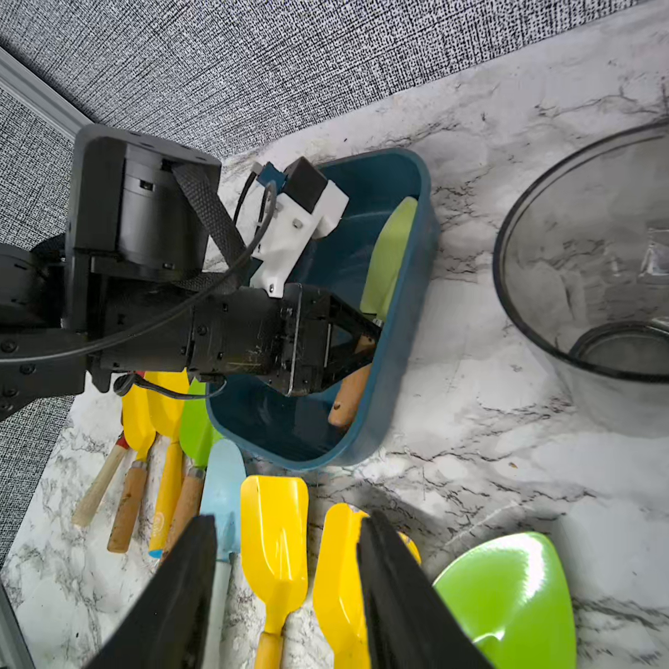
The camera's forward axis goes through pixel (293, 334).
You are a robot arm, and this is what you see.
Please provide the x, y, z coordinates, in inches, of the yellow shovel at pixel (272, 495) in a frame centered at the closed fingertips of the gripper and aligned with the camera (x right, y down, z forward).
(-0.5, 3.2, 8.4)

